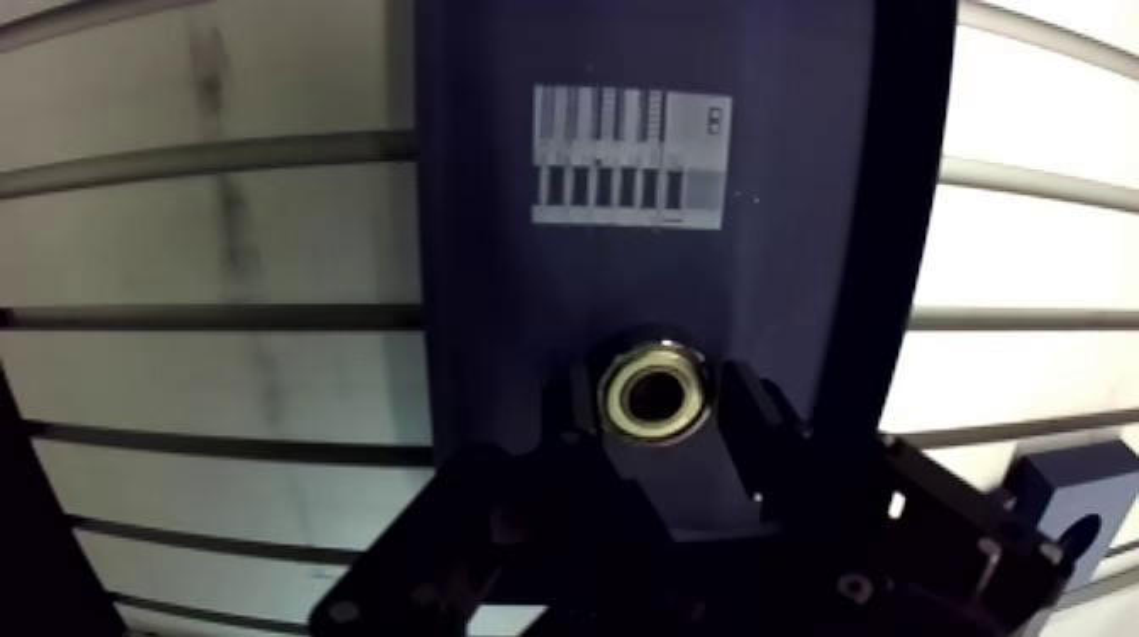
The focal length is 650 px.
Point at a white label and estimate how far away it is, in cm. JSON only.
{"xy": [631, 143], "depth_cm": 15.8}
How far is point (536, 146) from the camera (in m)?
0.16
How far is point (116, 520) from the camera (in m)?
0.22
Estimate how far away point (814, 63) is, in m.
0.15
